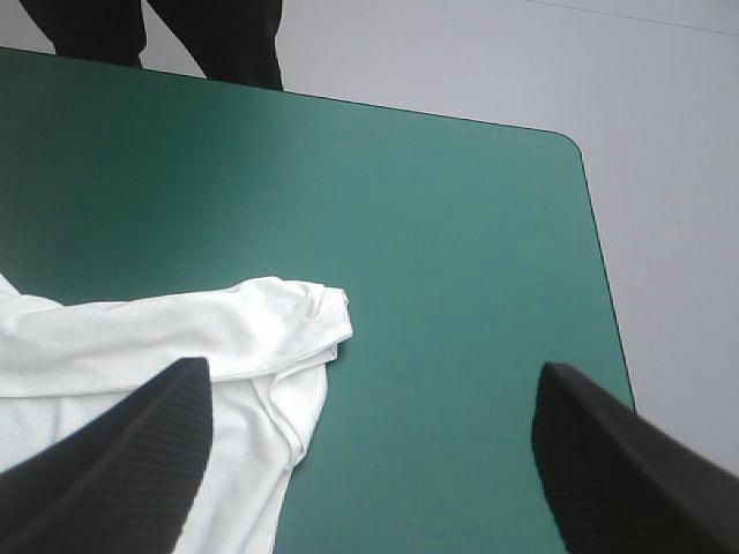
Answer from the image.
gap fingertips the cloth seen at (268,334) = 0.36 m
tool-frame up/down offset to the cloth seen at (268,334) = 0.16 m down
